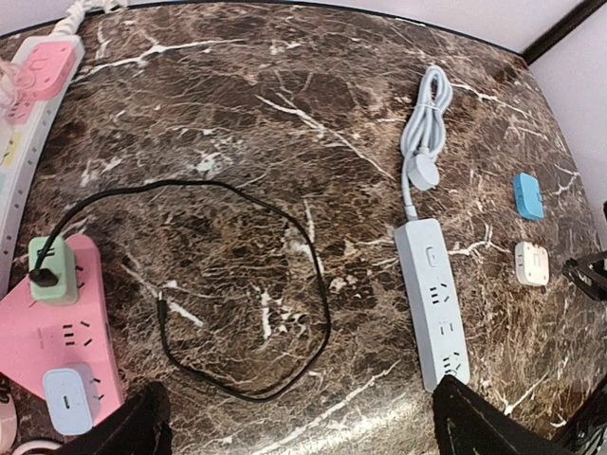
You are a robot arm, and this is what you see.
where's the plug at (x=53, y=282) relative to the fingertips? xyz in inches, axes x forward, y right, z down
(2.4, -5.7, -0.9)

